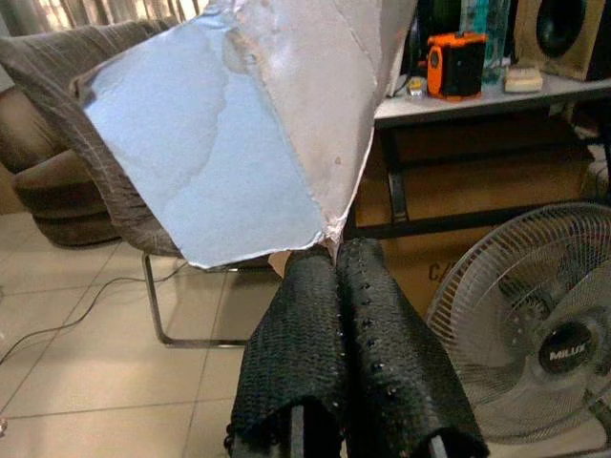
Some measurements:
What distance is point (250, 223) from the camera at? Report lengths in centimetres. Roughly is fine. 8 cm
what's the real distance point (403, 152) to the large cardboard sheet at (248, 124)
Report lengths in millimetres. 708 mm
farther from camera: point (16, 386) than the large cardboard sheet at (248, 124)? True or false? true
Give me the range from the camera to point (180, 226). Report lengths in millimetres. 83 mm
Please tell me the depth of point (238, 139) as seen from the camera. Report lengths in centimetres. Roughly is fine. 8 cm
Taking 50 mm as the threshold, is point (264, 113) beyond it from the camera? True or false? true
